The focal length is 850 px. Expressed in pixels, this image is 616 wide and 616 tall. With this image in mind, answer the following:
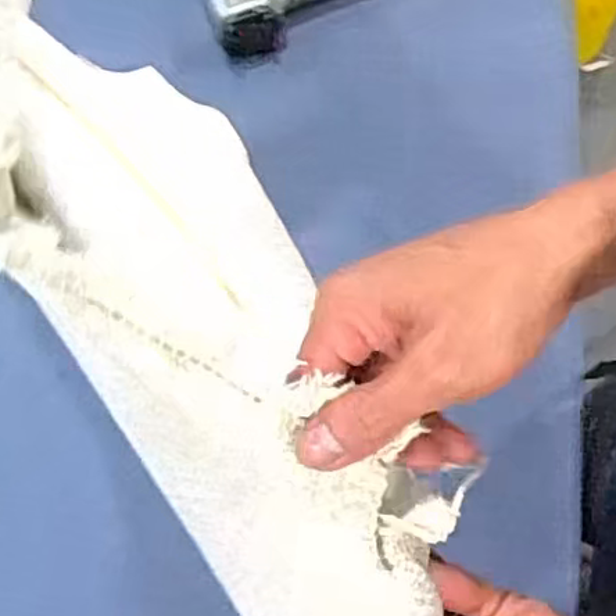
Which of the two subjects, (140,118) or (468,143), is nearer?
(140,118)

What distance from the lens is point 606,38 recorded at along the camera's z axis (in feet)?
5.02

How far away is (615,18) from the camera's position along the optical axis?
1511 millimetres

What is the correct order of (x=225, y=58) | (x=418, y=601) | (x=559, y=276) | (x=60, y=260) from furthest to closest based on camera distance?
(x=225, y=58), (x=60, y=260), (x=418, y=601), (x=559, y=276)

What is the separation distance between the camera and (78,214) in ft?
1.31

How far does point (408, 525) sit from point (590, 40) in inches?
56.52

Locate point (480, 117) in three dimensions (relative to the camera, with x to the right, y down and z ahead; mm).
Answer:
(150, -166, 724)

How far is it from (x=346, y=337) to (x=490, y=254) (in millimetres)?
59

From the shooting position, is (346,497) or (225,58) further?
(225,58)

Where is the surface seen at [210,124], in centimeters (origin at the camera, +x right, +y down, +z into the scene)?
(-6.0, -11.4, 52.5)

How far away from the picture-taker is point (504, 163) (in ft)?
2.34

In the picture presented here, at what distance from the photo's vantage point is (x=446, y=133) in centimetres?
71.6

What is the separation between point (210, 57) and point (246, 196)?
253mm

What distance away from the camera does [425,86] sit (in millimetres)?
719

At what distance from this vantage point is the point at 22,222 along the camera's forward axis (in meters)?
0.36

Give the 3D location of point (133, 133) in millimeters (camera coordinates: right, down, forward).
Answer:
(-97, -97, 475)

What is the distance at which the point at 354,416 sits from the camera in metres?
0.30

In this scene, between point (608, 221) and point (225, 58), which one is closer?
point (608, 221)

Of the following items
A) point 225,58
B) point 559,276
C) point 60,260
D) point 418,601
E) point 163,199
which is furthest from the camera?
point 225,58

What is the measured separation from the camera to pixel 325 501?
32.3cm

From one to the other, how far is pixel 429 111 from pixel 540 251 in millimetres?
454

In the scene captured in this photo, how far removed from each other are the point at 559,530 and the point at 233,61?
436 mm

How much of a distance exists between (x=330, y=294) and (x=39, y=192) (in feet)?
0.53
